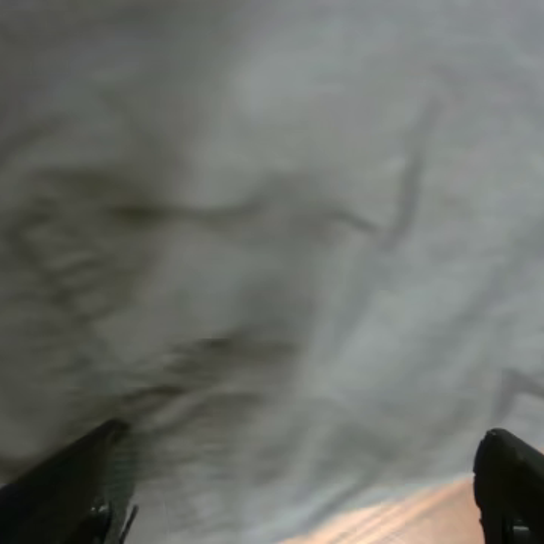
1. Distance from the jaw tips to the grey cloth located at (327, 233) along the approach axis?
11.8 centimetres
